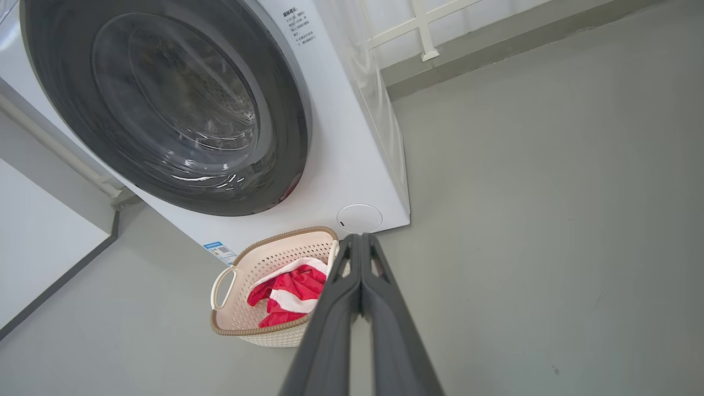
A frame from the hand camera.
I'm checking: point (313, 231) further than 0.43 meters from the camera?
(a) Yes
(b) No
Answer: a
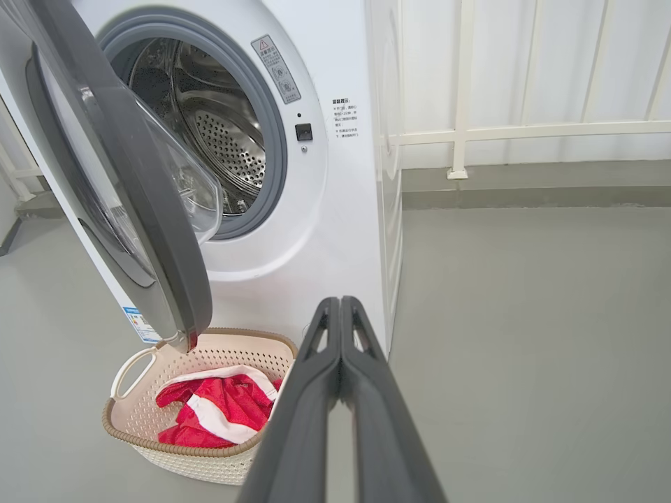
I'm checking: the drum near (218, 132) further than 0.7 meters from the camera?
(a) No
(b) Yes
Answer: b
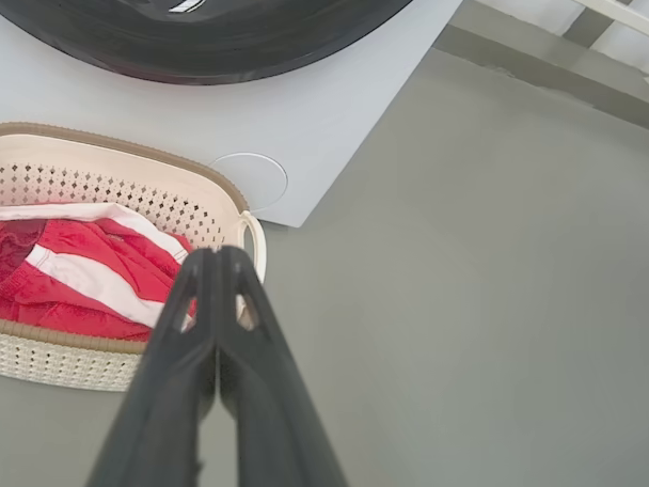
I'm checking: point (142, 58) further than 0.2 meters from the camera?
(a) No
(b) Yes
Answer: b
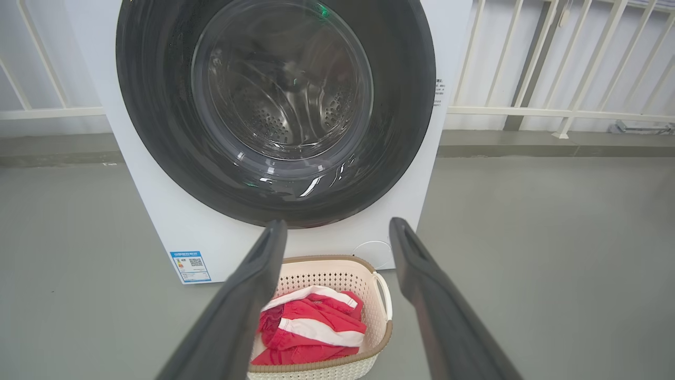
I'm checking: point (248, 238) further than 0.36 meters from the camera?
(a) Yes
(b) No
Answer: a
